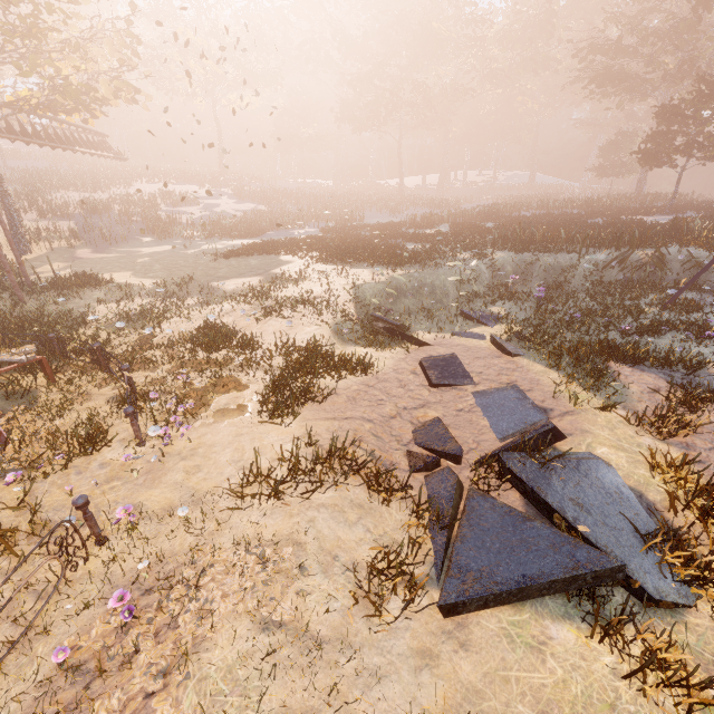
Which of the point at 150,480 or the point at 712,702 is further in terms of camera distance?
the point at 150,480

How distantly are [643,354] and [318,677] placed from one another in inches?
373

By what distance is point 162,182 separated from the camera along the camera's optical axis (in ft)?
156

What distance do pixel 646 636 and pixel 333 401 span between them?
18.8 feet

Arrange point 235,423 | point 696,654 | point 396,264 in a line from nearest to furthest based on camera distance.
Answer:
1. point 696,654
2. point 235,423
3. point 396,264

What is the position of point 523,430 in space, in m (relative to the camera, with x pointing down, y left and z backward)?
(1.33, -3.03, -6.49)

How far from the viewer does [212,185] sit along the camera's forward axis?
46.0m

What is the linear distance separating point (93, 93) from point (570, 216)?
33072 millimetres

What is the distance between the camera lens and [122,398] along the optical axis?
7445 mm

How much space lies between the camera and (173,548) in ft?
14.3

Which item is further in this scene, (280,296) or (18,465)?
(280,296)

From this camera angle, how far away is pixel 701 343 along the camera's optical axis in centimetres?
944

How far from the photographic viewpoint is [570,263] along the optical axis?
1459 cm

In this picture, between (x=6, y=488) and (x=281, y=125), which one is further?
(x=281, y=125)

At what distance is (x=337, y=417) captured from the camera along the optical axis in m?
6.86

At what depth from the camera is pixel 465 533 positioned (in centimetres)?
444

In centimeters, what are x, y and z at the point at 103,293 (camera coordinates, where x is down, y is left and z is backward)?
(-250, 1006, -1415)

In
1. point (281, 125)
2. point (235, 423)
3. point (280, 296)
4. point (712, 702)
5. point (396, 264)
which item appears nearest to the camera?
point (712, 702)

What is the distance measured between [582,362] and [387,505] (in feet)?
21.7

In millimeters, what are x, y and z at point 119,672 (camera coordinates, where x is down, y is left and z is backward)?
(2852, 2145, -3230)

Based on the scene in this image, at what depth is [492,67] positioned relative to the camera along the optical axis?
4697cm

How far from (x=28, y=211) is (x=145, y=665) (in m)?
39.1

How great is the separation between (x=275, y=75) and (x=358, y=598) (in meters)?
58.1
